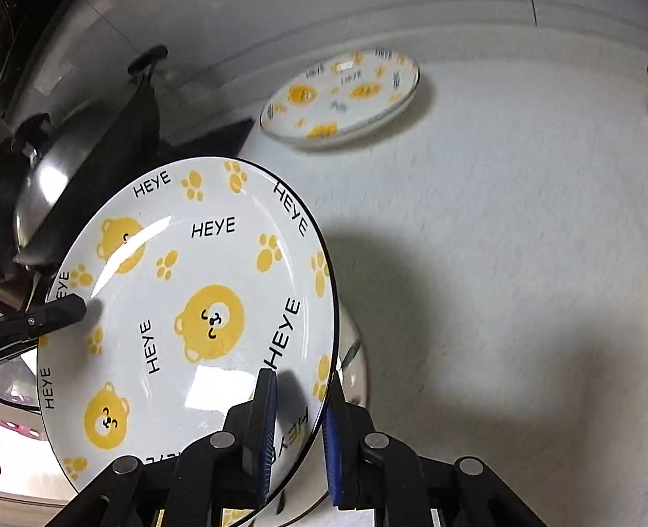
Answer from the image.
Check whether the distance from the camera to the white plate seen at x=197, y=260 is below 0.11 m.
No
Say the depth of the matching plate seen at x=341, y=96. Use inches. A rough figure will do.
Approximately 14 in.
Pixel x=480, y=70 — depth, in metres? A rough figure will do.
Estimated at 0.30 m.
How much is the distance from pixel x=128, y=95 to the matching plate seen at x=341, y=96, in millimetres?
I'd say 266 mm.
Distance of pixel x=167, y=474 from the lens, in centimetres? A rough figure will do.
That's 6 cm.
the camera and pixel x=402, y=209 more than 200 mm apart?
Yes
